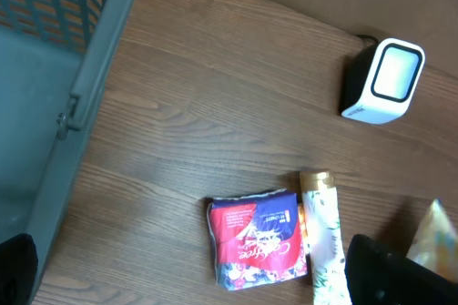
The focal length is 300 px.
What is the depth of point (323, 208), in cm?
43.1
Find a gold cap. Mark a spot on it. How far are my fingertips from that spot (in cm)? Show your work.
Where the fingertips would meet: at (183, 251), depth ≈ 9.5 cm
Gold cap: at (317, 180), depth ≈ 44.0 cm
Ahead = object depth - fingertip depth = 44.0 - 9.5 = 34.5 cm
Right of the fingertips ≈ 19.7 cm
Down from the fingertips ≈ 1.7 cm
Straight-line distance = sqrt(ahead^2 + right^2 + down^2) = sqrt(34.5^2 + 19.7^2 + 1.7^2) = 39.8 cm
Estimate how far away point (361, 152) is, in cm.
52.7
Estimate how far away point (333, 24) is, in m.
0.548
